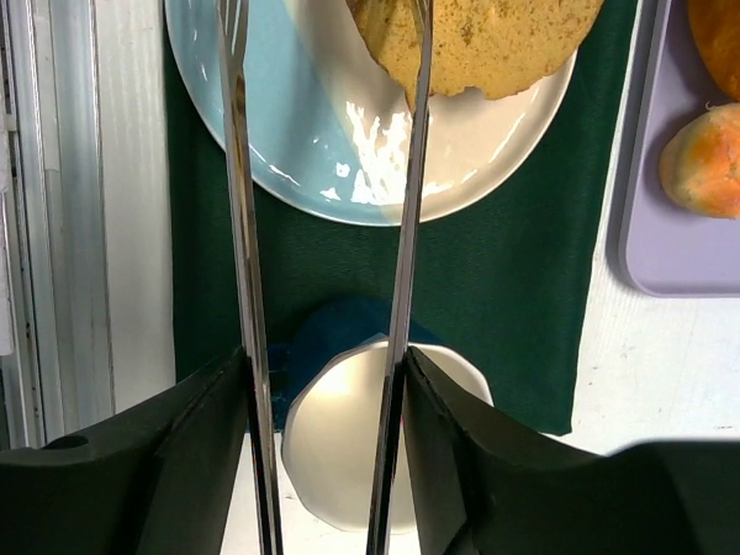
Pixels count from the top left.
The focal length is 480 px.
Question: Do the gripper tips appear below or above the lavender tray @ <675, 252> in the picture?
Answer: below

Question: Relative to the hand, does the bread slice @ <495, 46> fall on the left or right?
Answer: right

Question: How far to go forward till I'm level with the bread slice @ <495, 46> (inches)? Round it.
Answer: 5 inches

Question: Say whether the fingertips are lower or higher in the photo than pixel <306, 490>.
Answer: higher

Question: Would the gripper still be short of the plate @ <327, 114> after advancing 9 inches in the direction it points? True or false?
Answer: false

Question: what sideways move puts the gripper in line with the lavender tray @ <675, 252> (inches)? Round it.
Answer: 9 inches to the right

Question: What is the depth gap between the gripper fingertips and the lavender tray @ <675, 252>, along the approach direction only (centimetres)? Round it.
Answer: 15 centimetres

